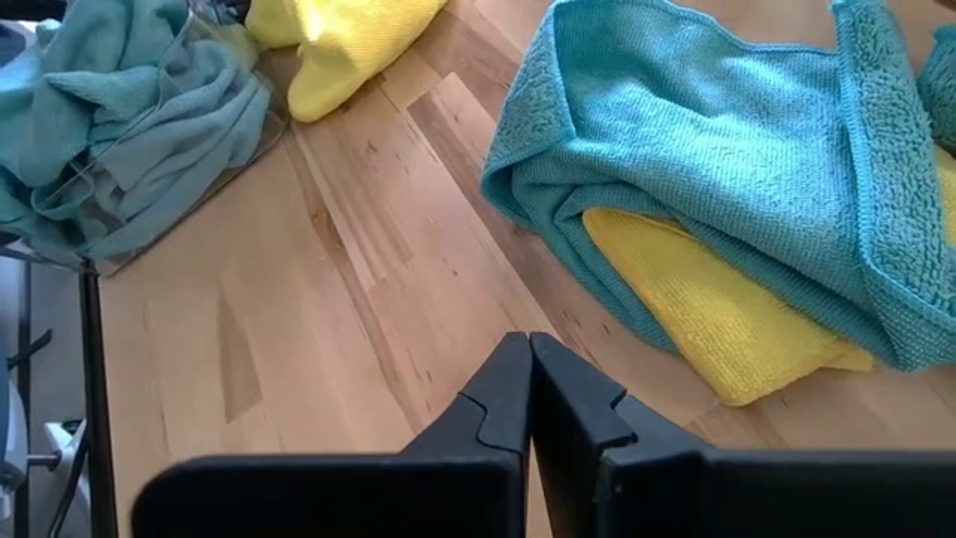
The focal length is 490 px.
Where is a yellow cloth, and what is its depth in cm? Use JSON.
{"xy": [752, 344], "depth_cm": 19.8}
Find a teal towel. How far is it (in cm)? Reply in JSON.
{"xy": [755, 141], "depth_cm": 21.6}
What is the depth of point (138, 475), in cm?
33.0
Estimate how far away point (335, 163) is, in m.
0.367
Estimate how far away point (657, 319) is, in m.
0.219
